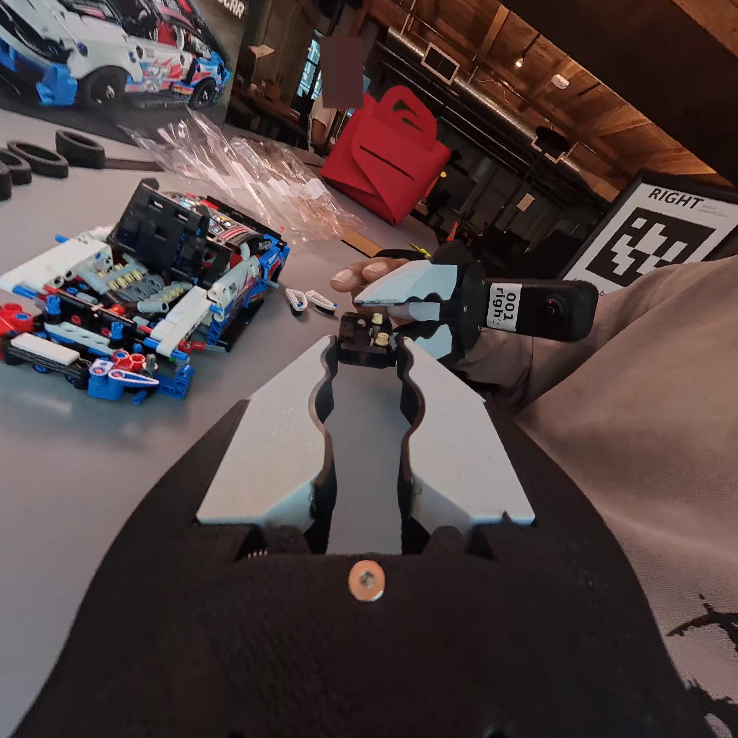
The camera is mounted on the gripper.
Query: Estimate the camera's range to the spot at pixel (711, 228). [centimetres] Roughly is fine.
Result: 59 centimetres
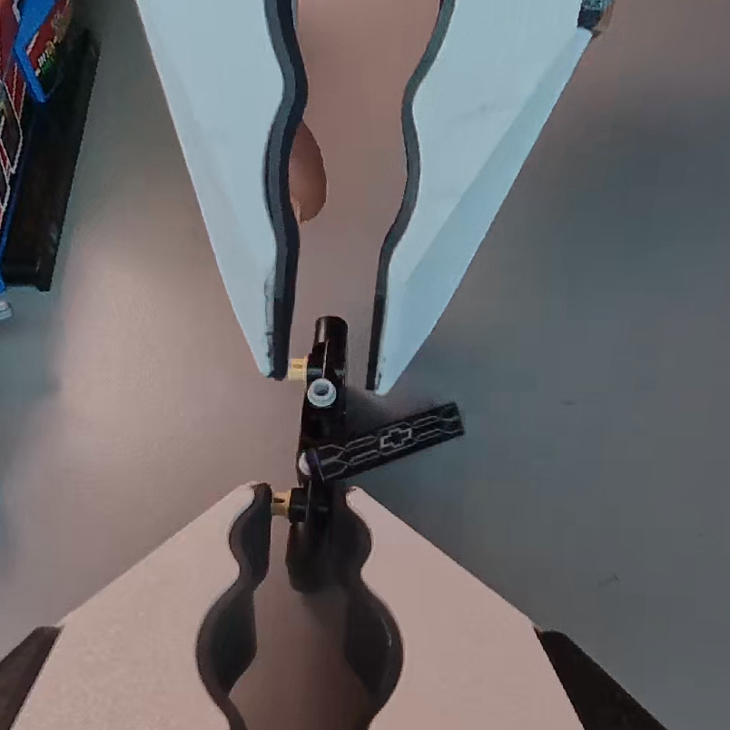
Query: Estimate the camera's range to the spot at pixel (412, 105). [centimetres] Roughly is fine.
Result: 13 centimetres
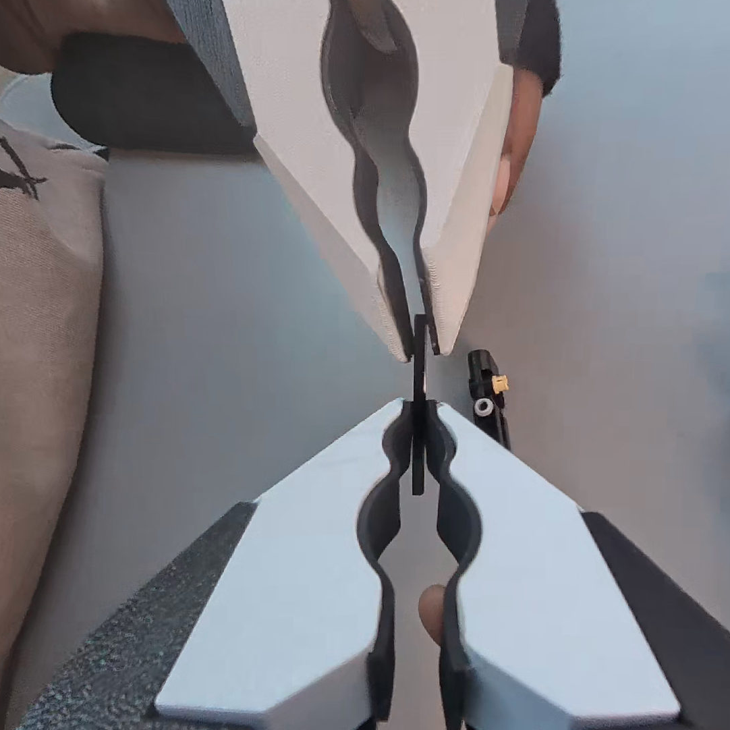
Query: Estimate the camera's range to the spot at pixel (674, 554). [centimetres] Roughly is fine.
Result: 15 centimetres
